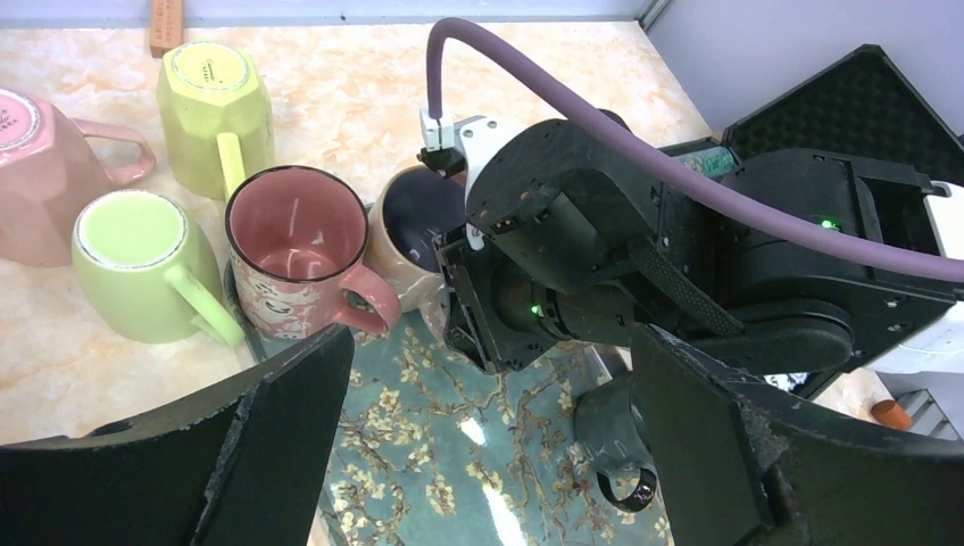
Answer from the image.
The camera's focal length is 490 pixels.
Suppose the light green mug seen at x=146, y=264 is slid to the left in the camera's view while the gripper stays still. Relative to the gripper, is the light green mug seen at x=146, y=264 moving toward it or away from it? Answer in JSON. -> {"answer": "away from it"}
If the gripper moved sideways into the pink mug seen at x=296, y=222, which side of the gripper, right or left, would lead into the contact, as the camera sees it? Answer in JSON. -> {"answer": "left"}
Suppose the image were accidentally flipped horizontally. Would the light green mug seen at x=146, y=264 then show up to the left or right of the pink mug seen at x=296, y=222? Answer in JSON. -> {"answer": "right"}
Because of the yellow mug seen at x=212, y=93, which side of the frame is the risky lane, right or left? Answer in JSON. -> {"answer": "left"}
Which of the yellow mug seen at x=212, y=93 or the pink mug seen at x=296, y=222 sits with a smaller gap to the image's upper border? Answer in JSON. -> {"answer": "the yellow mug"}
